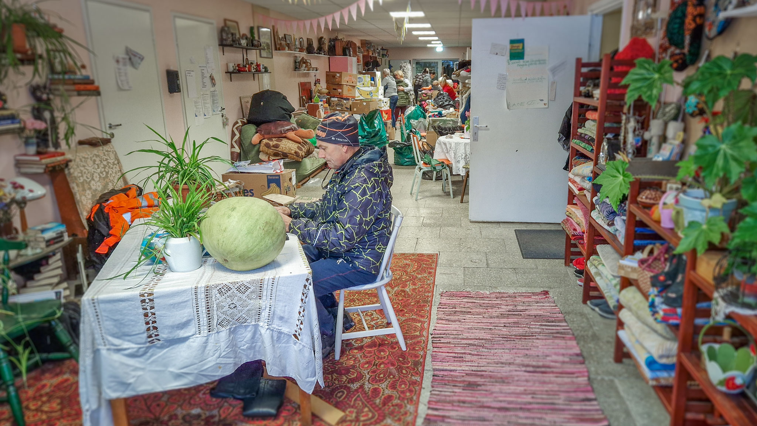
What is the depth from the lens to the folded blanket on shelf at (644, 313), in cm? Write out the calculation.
Edges: (623, 289), (675, 340)
Real size across the line of sight ≈ 31.5 cm
Size in pixels = √((675 - 623)² + (340 - 289)²) = 73 px
Focal length ≈ 510 px
Depth = focal length × real size / size in pixels = 510 × 31.5 / 73 = 220.1 cm
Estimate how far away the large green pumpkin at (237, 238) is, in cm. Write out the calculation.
Edges: (200, 233), (285, 233)
Real size across the line of sight ≈ 30.8 cm
Size in pixels = 285 - 200 = 85 px
Depth = focal length × real size / size in pixels = 510 × 30.8 / 85 = 184.8 cm
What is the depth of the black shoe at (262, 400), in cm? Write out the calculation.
Edges: (243, 400), (283, 400)
Real size across the line of sight ≈ 17.5 cm
Size in pixels = 283 - 243 = 40 px
Depth = focal length × real size / size in pixels = 510 × 17.5 / 40 = 223.1 cm
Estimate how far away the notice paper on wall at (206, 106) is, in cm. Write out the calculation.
Edges: (204, 91), (208, 117)
Real size across the line of sight ≈ 23.3 cm
Size in pixels = √((208 - 204)² + (117 - 91)²) = 26 px
Depth = focal length × real size / size in pixels = 510 × 23.3 / 26 = 457.0 cm
